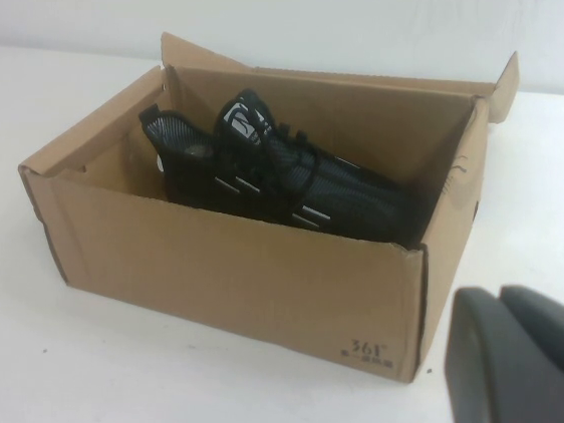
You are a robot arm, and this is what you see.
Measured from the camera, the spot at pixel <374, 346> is 0.422 m away.
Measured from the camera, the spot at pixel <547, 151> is 0.670 m away.
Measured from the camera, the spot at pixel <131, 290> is 0.497 m away.
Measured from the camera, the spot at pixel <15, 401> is 0.439 m away.
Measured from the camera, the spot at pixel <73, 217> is 0.465 m away.
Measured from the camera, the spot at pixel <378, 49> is 0.853 m away.
